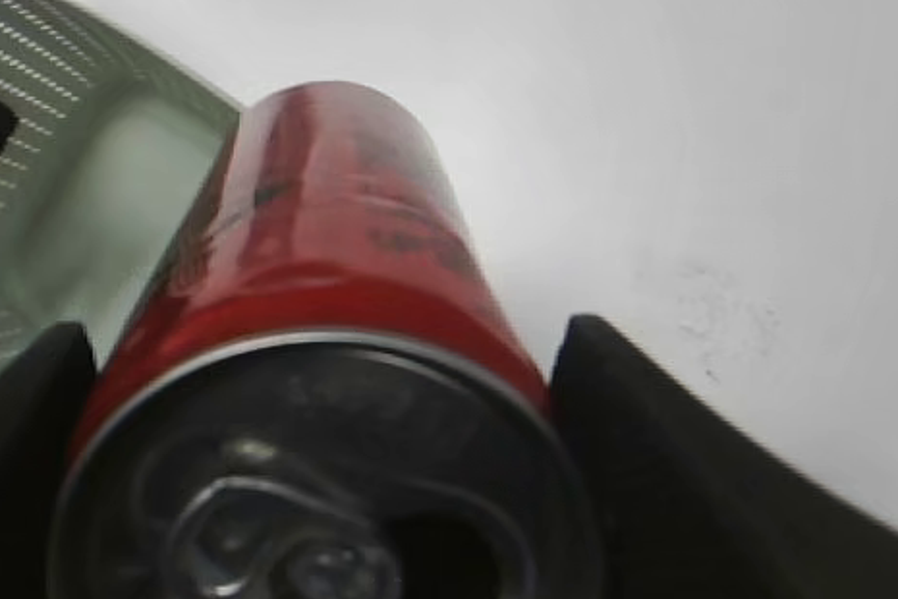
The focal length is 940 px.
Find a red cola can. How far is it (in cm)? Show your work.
Position in the image: (323, 501)
Edge pixels: (95, 391), (545, 391)
Size in pixels = 545 - 95 = 450 px
Real size: about 4.5 cm
Distance from the camera = focal length * real size / size in pixels = 940 * 4.5 / 450 = 9.4 cm
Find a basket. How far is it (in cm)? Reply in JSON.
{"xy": [66, 230], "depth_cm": 44.8}
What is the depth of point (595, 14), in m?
0.437
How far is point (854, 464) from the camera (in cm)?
38.4
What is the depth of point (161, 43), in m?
0.480
